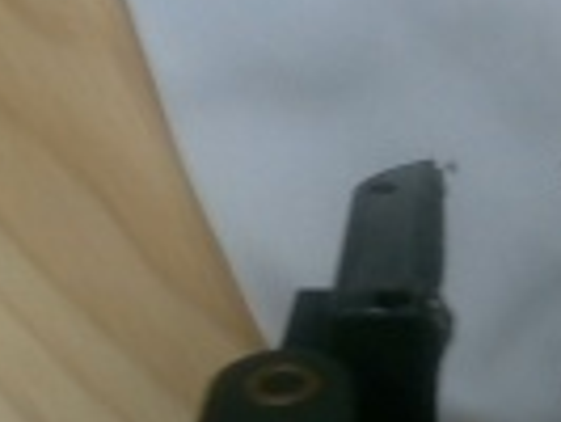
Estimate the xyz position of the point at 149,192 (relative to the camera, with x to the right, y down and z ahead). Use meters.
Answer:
(-0.020, -0.003, 0.150)

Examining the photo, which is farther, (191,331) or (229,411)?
(191,331)

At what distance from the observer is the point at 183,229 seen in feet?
0.486

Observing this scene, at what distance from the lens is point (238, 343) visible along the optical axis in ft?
0.469

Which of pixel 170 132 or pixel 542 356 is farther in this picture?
pixel 170 132

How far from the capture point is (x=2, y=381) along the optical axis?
0.143m

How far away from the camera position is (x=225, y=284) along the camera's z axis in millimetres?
145

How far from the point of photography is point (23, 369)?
0.469 ft

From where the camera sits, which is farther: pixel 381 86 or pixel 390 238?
pixel 381 86

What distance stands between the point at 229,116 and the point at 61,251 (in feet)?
0.110

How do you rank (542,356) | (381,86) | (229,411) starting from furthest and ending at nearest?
(381,86) → (542,356) → (229,411)

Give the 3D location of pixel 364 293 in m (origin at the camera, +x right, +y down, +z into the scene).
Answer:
(0.007, 0.007, 0.080)

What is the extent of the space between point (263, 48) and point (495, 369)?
66 millimetres

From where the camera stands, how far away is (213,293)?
0.476 feet

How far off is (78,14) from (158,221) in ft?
0.127

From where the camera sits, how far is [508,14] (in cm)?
15.4

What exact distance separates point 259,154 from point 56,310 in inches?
1.54

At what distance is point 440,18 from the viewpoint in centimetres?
15.3

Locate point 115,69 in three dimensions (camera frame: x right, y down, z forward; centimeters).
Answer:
(-2.6, -2.3, 15.6)

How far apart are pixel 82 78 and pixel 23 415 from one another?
5.4 cm

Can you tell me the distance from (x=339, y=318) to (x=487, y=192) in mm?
71

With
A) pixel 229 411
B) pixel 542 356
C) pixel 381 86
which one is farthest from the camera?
pixel 381 86

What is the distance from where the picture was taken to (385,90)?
0.495ft
